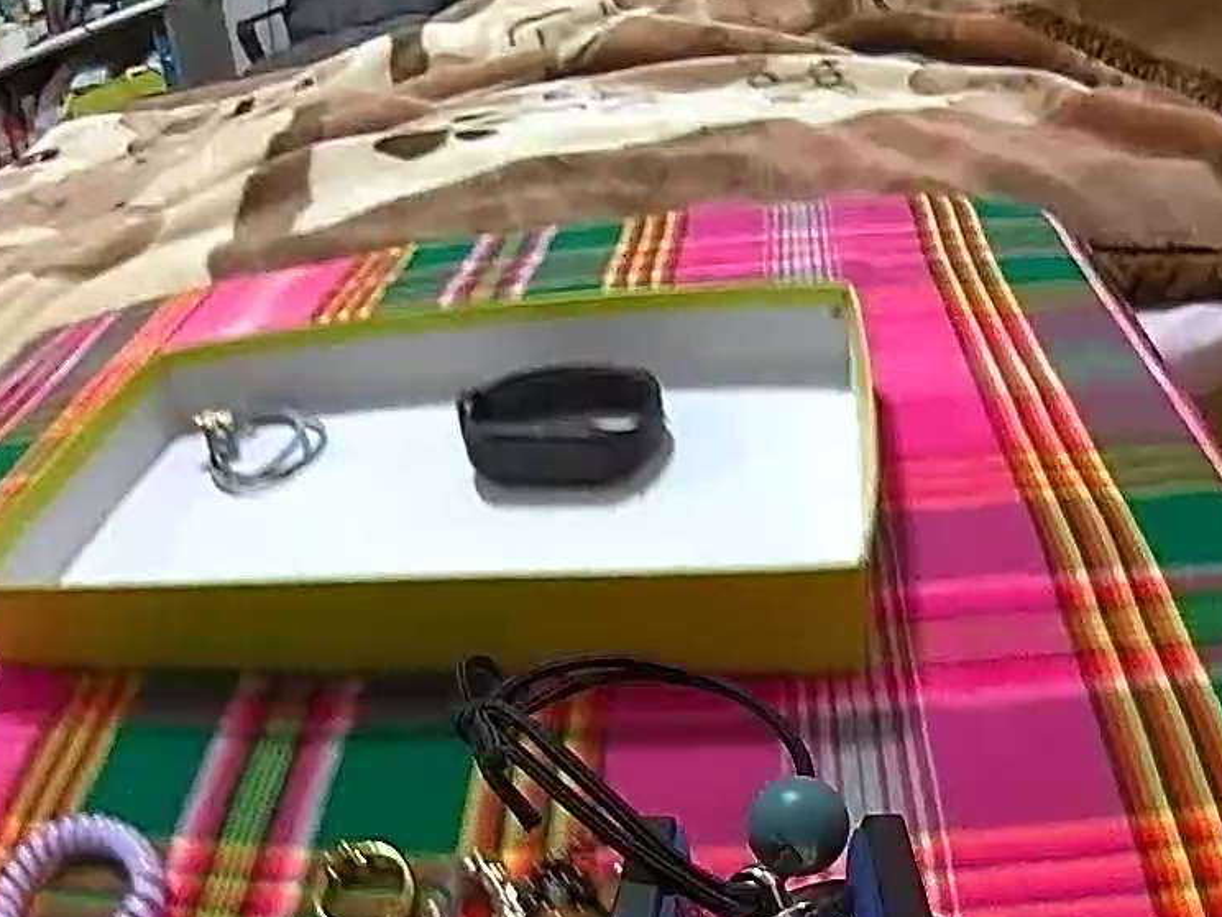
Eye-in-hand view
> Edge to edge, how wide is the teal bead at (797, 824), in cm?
1.3 cm.
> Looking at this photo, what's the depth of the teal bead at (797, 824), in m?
0.123 m.
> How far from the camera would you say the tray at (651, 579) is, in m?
0.223 m.
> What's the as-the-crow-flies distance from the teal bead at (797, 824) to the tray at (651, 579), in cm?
10.9 cm.
